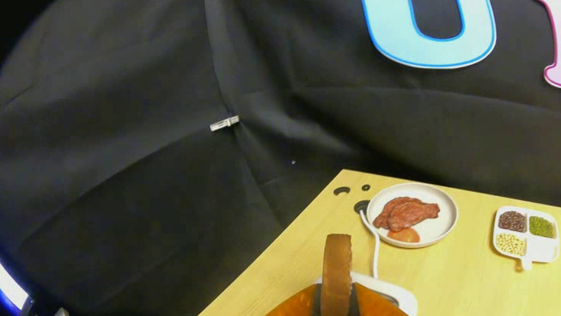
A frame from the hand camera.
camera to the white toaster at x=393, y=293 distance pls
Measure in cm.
19.2 cm
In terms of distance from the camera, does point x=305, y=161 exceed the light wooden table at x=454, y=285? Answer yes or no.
Yes
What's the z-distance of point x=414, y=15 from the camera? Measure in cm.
41.0 cm
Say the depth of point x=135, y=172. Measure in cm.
62.2 cm
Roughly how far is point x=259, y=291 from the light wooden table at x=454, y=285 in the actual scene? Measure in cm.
35.8 cm
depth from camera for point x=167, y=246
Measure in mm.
668 mm
